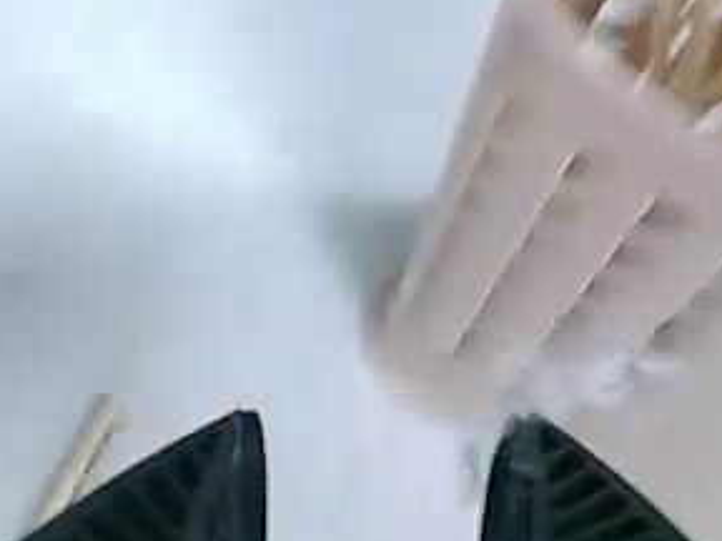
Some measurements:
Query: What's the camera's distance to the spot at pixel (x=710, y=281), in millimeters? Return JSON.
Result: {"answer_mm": 206}
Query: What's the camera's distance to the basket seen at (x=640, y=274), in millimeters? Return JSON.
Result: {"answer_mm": 218}
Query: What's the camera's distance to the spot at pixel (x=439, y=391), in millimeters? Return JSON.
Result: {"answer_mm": 307}
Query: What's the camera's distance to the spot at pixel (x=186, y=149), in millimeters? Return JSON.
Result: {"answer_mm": 350}
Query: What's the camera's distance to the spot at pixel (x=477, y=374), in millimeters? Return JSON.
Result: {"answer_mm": 289}
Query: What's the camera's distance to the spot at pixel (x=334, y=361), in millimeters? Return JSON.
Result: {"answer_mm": 316}
